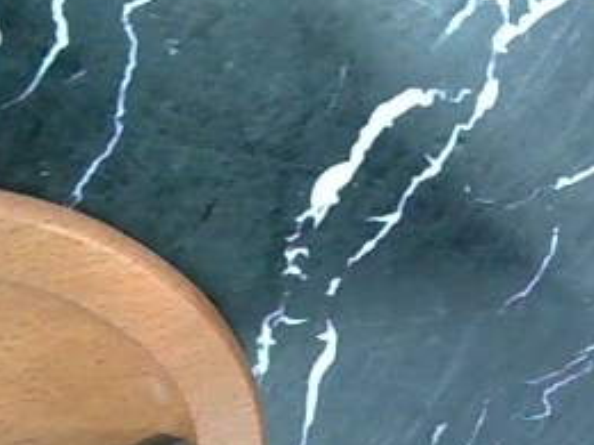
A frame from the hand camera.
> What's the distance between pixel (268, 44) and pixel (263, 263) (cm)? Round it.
Just about 3 centimetres.
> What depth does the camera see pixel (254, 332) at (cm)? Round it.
That's 16 centimetres.
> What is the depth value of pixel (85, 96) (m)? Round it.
0.14 metres.
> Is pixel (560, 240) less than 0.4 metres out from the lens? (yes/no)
Yes.
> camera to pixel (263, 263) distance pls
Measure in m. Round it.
That's 0.15 metres.
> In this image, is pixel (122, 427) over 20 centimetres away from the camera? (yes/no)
No.
